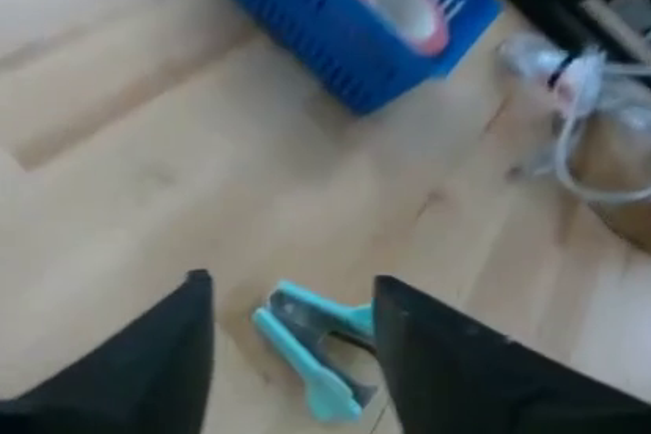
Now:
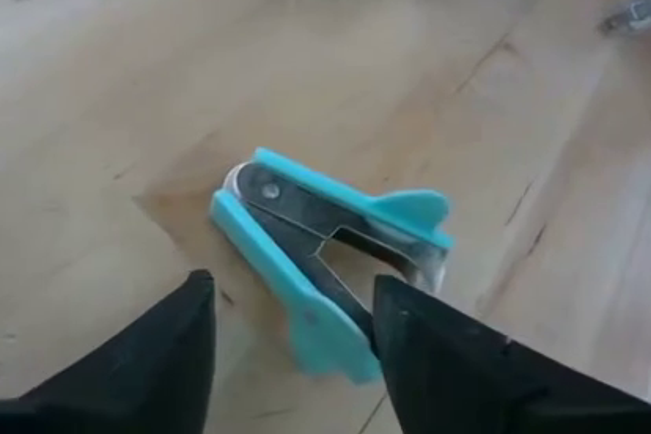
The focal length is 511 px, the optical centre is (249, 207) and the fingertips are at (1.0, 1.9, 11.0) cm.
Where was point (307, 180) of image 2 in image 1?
[310, 299]
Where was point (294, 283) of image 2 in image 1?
[308, 363]
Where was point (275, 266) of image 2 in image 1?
[296, 353]
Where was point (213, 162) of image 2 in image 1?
[253, 292]
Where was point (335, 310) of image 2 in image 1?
[333, 375]
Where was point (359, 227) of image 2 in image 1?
[343, 327]
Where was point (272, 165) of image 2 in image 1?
[289, 291]
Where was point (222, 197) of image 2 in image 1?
[262, 312]
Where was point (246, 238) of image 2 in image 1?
[278, 337]
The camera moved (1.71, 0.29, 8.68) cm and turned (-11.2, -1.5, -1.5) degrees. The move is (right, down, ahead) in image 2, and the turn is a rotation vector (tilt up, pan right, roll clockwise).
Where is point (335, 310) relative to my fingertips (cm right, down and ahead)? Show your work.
In image 1: (333, 375)
Lens distortion: small
Without the rotation = (333, 375) rotated by (11.2, 1.5, 1.5) degrees = (340, 272)
Parallax in y = 272 - 310 = -38 px
Pixels from centre = 272 - 207 = 65 px
Depth = (focal length * move down - pixels from centre * move ahead) / parallax = (511 * 0.29 - 65 * 8.68) / (-38) = (148.19 - 564.2) / (-38) = -416.01 / (-38) = 10.9 cm
Right of the camera = (x - centre x) * depth / focal length = (335 - 249) * 10.9 / 511 = 1.8 cm
Down from the camera = (y - centre y) * depth / focal length = (310 - 207) * 10.9 / 511 = 2.2 cm
Offset = (right, down, depth) - fingertips = (1.8, 2.2, 10.9) - (1.0, 1.9, 11.0) = (0.8, 0.3, -0.1) cm
Is that point where the fingertips would close? yes
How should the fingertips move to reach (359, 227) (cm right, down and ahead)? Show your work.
In image 1: (343, 327)
Lens distortion: small
Without the rotation = (343, 327) rotated by (11.2, 1.5, 1.5) degrees = (352, 228)
Parallax in x = 352 - 359 = -7 px, too small to triangulate
Estimated depth ≈ 11.9 cm
Right of the camera = (x - centre x) * depth / focal length = (359 - 249) * 11.9 / 511 = 2.6 cm
Down from the camera = (y - centre y) * depth / focal length = (227 - 207) * 11.9 / 511 = 0.5 cm
Offset = (right, down, depth) - fingertips = (2.6, 0.5, 11.9) - (1.0, 1.9, 11.0) = (1.6, -1.4, 0.9) cm
Is that point where the fingertips would close? maybe
